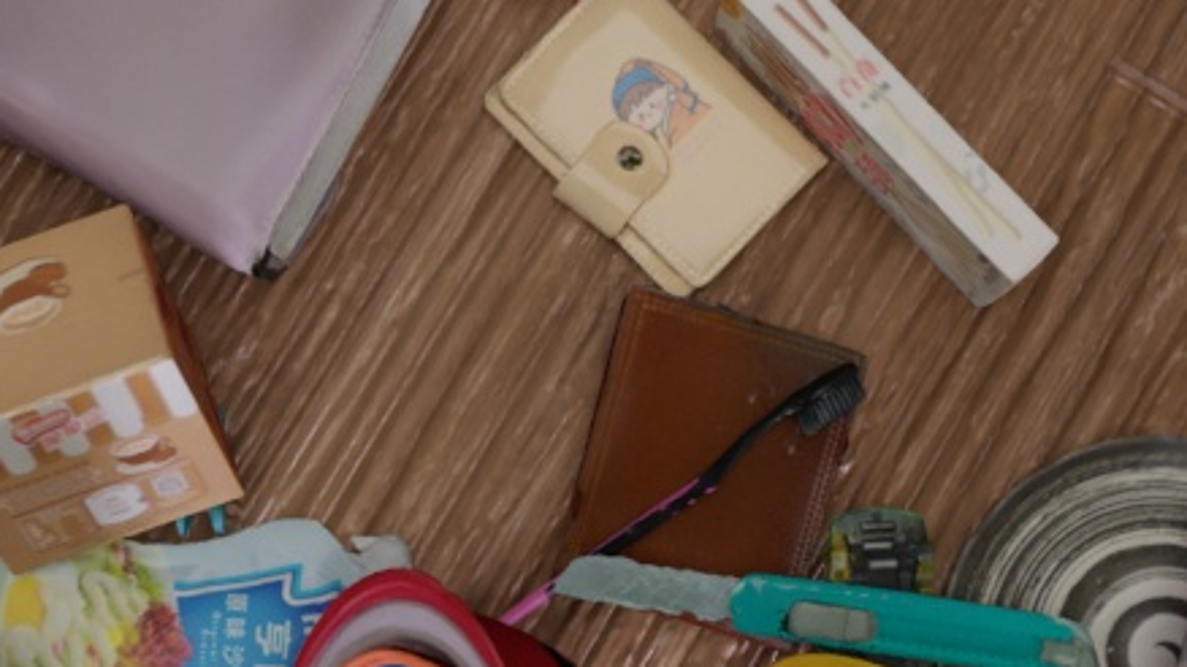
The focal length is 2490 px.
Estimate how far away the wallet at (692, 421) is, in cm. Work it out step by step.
Opposite edges: (741, 313), (671, 569)
Real size across the view ≈ 10.3 cm
Apparent size = sqrt((741 - 671)^2 + (569 - 313)^2) = 265 px
Distance from the camera = focal length * real size / apparent size = 2490 * 10.3 / 265 = 96.8 cm
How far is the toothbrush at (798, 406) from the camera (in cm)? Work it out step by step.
Opposite edges: (500, 615), (863, 381)
Real size across the view ≈ 16.4 cm
Apparent size = sqrt((863 - 500)^2 + (615 - 381)^2) = 432 px
Distance from the camera = focal length * real size / apparent size = 2490 * 16.4 / 432 = 94.5 cm
